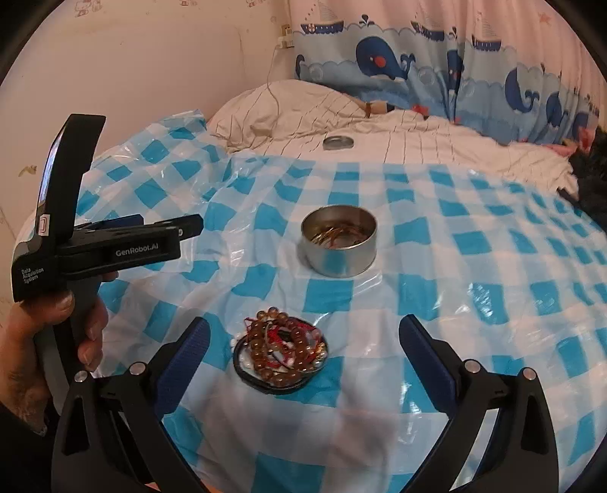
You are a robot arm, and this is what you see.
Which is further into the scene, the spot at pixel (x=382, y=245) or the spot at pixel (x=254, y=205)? the spot at pixel (x=254, y=205)
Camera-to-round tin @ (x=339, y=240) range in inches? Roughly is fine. 13 in
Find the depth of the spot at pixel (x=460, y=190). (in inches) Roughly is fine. 16 in
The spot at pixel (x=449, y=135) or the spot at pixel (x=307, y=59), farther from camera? the spot at pixel (x=307, y=59)
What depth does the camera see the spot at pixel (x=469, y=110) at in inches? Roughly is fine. 26 in
